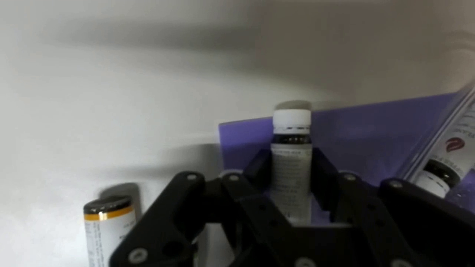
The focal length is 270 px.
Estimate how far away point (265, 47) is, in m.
0.17
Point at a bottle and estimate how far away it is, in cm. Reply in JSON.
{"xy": [291, 145], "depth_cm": 15.5}
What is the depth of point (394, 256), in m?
0.07
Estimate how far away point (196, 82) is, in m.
0.16
